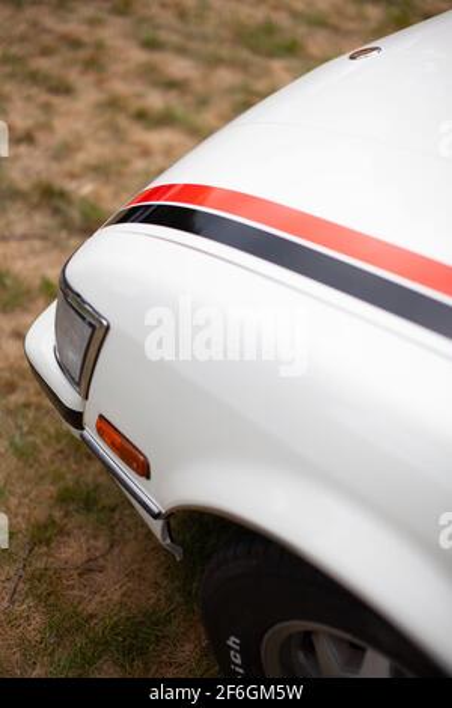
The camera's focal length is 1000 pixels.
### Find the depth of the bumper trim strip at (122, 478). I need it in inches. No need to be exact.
Somewhere near 68 inches.

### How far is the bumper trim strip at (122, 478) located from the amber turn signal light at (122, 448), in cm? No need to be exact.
Somewhere around 7 centimetres.

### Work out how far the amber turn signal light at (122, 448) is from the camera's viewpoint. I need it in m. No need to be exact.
The amber turn signal light at (122, 448) sits about 1.68 metres away.

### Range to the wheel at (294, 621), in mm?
That's 1523 millimetres.

